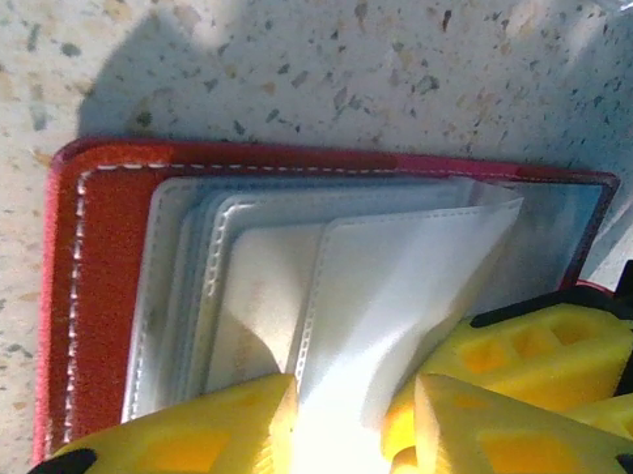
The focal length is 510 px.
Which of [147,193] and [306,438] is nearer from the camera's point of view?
[147,193]

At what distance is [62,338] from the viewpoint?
6.9 cm

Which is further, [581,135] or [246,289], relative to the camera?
[581,135]

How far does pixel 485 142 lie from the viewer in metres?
0.114

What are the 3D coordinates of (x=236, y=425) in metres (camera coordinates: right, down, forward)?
(-0.011, 0.026, 0.072)

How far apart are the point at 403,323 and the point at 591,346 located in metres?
0.047

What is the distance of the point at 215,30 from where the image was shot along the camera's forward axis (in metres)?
0.067

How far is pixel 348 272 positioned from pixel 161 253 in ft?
0.108

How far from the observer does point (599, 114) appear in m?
0.140

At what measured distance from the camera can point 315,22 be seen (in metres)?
0.075

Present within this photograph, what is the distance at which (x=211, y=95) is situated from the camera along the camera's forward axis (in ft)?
0.234

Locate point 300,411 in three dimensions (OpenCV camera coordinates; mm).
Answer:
(-3, 34, 101)

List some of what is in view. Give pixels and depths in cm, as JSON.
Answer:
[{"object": "card holder", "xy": [98, 293], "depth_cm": 6.9}]

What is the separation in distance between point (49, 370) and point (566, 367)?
0.341 ft

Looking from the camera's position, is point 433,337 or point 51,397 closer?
point 51,397

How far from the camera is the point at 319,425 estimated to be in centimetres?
10.8

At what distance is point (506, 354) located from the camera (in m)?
0.123

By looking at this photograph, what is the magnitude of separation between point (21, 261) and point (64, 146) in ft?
0.054
